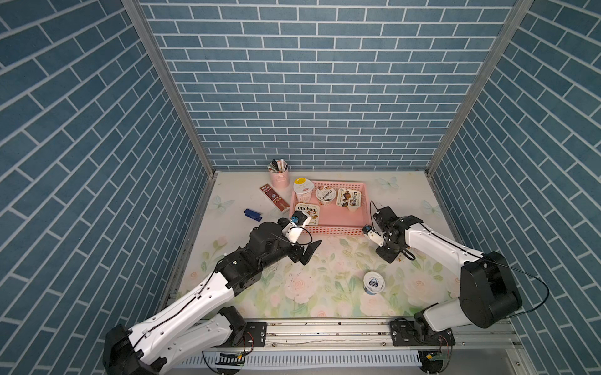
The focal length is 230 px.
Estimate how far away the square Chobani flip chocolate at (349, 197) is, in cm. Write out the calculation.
Edge pixels: (336, 197), (362, 197)
Real size ≈ 11.7 cm
Size in pixels = 362 − 336 = 26 px
Distance from the camera = focal length × real size ÷ size in pixels = 230 × 11.7 ÷ 26 = 103.5 cm
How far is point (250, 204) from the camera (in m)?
1.10
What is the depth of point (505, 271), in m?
0.45
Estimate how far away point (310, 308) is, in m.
0.81
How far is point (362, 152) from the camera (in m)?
1.18
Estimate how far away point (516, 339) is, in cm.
75.3
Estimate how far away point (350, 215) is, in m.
1.05
